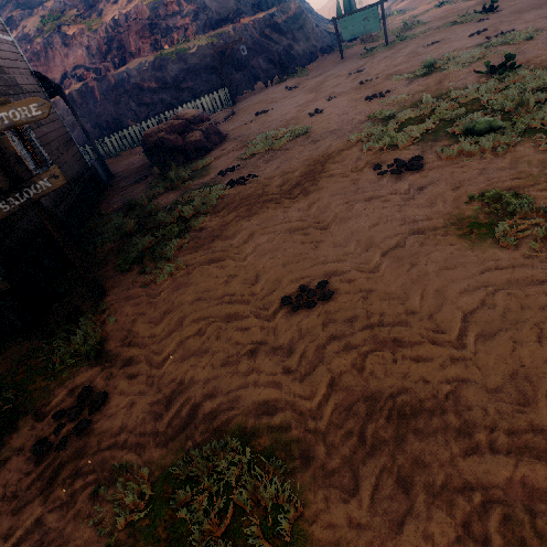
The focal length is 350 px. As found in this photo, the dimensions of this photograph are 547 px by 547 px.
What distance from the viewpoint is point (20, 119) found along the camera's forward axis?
4.35 meters

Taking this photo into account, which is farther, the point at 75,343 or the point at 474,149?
the point at 474,149

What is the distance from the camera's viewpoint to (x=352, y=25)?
62.3ft

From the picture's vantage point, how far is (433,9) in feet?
86.8

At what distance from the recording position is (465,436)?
266 centimetres

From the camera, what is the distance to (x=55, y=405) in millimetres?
4121

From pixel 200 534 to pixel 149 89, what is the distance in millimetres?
21846

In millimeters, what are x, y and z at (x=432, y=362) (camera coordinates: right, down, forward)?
(1378, 758, 3174)

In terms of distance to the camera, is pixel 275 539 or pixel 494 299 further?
pixel 494 299

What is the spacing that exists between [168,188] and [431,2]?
3594cm

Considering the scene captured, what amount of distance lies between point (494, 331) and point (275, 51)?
22.7 metres

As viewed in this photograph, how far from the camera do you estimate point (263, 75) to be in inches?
783

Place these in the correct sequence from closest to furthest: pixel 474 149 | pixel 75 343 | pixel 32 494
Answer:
pixel 32 494 < pixel 75 343 < pixel 474 149

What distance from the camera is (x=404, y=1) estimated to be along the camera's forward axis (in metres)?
41.1

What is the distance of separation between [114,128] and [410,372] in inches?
843

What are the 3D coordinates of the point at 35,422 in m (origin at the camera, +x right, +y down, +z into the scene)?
(-2.67, 1.66, 3.96)

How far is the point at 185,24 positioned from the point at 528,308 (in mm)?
26143

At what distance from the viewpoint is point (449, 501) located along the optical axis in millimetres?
2387

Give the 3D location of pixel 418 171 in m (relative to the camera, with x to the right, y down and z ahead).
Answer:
(2.52, -1.79, 6.14)

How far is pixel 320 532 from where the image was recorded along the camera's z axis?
2.44 metres

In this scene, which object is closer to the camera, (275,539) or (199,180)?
(275,539)

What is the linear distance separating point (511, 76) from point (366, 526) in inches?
379

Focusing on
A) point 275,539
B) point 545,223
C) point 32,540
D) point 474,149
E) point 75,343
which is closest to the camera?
point 275,539
